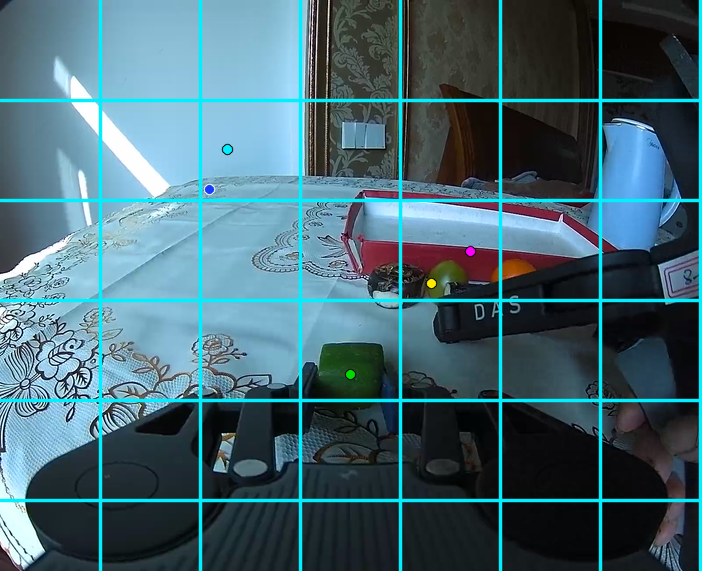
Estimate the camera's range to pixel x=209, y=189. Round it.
62 centimetres
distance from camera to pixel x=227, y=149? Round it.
86 centimetres
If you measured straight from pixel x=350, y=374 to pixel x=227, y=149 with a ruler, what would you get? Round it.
93 centimetres
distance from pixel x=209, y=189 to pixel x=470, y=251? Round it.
57 centimetres
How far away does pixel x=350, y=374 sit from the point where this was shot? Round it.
14 centimetres
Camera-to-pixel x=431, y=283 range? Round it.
24 centimetres
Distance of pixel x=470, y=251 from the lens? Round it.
26 centimetres
